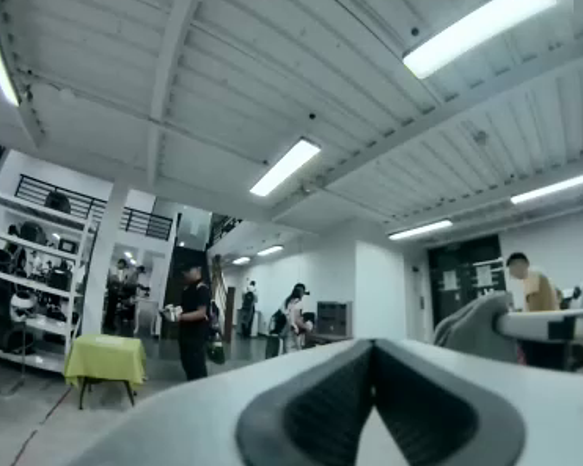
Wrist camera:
Input: Given 2 meters, is pixel 382,178 nearer the camera than that?
(a) Yes
(b) No
Output: (b) No
Input: Given 1 meter, is pixel 538,184 nearer the camera than that?
(a) No
(b) Yes
Output: (a) No
Input: Given 3.2 meters, is pixel 194,121 nearer the camera than that?
(a) Yes
(b) No
Output: (a) Yes
Input: Given 1 meter, is pixel 219,151 nearer the camera than that?
(a) Yes
(b) No
Output: (b) No
